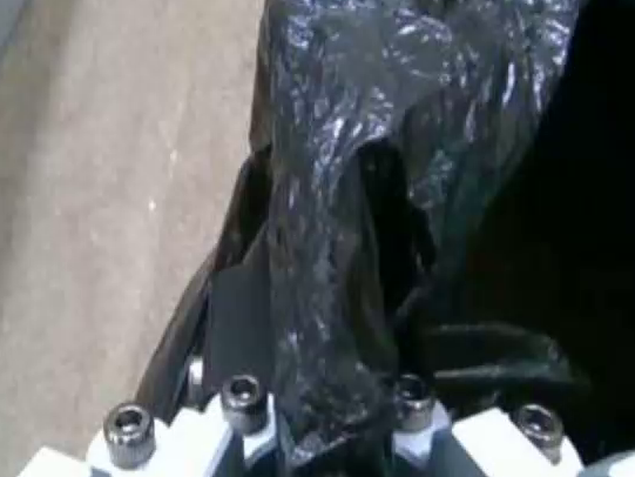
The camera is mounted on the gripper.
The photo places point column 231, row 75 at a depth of 22.9 inches.
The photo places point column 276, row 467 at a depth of 3.8 inches.
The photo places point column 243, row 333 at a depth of 4.3 inches.
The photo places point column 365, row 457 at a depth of 3.8 inches.
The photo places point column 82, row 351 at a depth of 19.4 inches.
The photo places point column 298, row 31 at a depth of 4.5 inches.
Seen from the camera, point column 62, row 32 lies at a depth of 24.2 inches.
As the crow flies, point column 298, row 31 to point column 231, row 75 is 19.0 inches.
